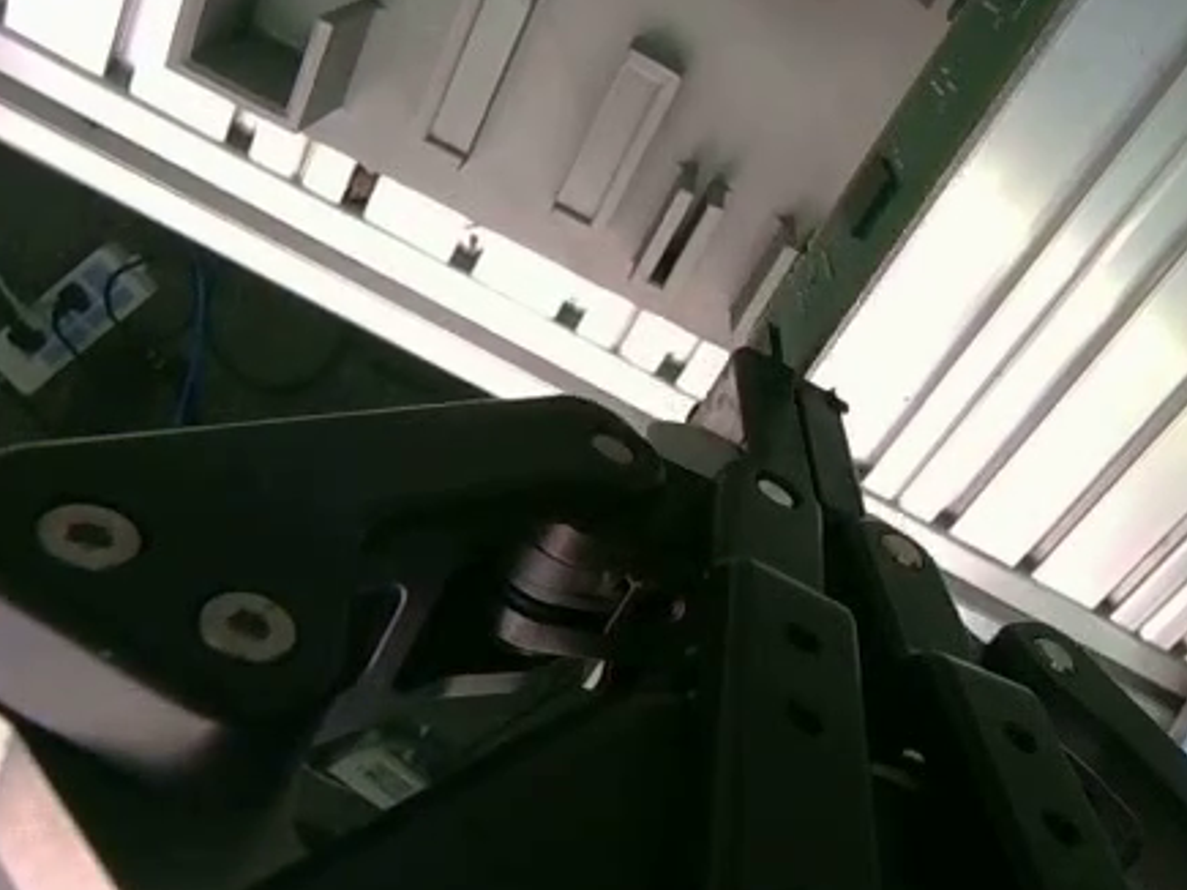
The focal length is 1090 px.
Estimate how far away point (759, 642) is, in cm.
9.2
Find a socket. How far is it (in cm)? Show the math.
Position in the image: (85, 326)
Edges: (47, 293), (90, 345)
Span in the image = √((90 - 47)² + (345 - 293)²) = 67 px
Real span ≈ 7.3 cm
Distance from the camera = focal length · real span / span in the image = 1090 · 7.3 / 67 = 118.8 cm
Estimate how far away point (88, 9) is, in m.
0.327
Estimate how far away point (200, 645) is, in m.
0.071
